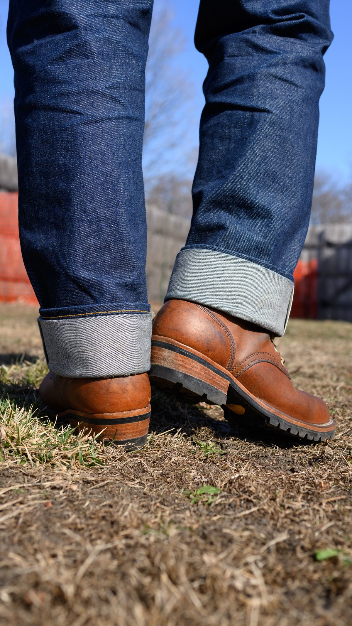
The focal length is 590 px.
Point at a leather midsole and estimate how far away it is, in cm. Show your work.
Location: (216, 377)
Edge pixels: (151, 343), (329, 430)
Size in pixels = √((329 - 151)² + (430 - 343)²) = 198 px
True size ≈ 29.7 cm
Depth = focal length · true size / size in pixels = 590 · 29.7 / 198 = 88.5 cm
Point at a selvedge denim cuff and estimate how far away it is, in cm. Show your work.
Location: (232, 286)
Edge pixels: (174, 265), (290, 308)
Size in pixels = √((290 - 174)² + (308 - 265)²) = 124 px
True size ≈ 19.0 cm
Depth = focal length · true size / size in pixels = 590 · 19.0 / 124 = 90.4 cm
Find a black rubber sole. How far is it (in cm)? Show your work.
Location: (232, 398)
Edge pixels: (150, 370), (331, 438)
Size in pixels = √((331 - 150)² + (438 - 370)²) = 193 px
True size ≈ 29.8 cm
Depth = focal length · true size / size in pixels = 590 · 29.8 / 193 = 91.1 cm
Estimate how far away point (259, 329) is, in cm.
95.0
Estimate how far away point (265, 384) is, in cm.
93.4
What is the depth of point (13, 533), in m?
0.67
